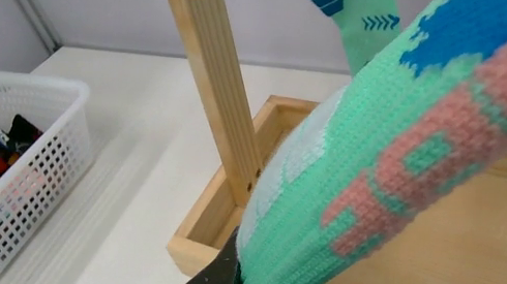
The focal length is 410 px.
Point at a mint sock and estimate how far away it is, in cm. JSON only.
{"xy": [498, 57], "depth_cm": 4.6}
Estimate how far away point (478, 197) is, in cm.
41.4
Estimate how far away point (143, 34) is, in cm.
74.4
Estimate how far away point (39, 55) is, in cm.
84.8
